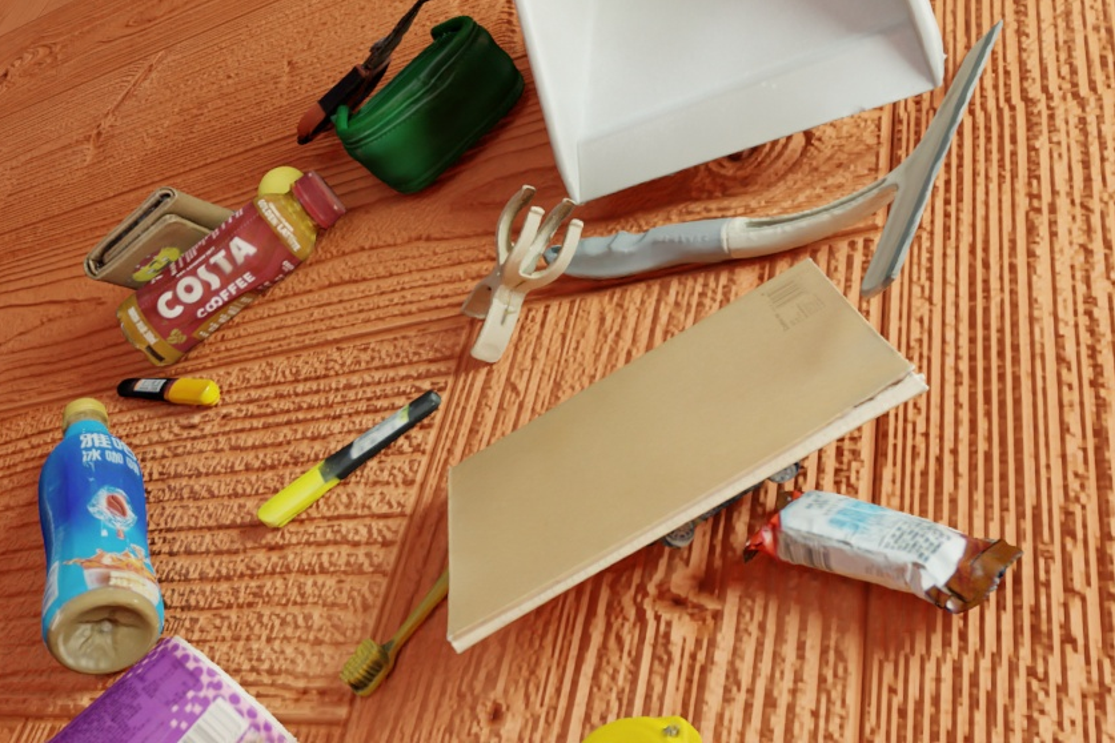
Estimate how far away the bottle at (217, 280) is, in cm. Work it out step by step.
Edges: (131, 344), (331, 189)
True span: about 18.1 cm
Span in the image = sqrt((331 - 131)^2 + (344 - 189)^2) = 253 px
Focal length: about 1220 px
Depth = focal length * true span / span in the image = 1220 * 18.1 / 253 = 87.3 cm
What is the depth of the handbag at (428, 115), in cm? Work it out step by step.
Edges: (364, 168), (501, 47)
True span: about 13.0 cm
Span in the image = sqrt((501 - 364)^2 + (168 - 47)^2) = 183 px
Depth = focal length * true span / span in the image = 1220 * 13.0 / 183 = 86.7 cm
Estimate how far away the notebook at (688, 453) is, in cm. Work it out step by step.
Edges: (448, 626), (912, 365)
True span: about 23.5 cm
Span in the image = sqrt((912 - 448)^2 + (626 - 365)^2) = 532 px
Depth = focal length * true span / span in the image = 1220 * 23.5 / 532 = 53.9 cm
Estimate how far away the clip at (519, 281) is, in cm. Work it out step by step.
Edges: (562, 201), (492, 362)
True span: about 9.8 cm
Span in the image = sqrt((562 - 492)^2 + (362 - 201)^2) = 176 px
Depth = focal length * true span / span in the image = 1220 * 9.8 / 176 = 67.9 cm
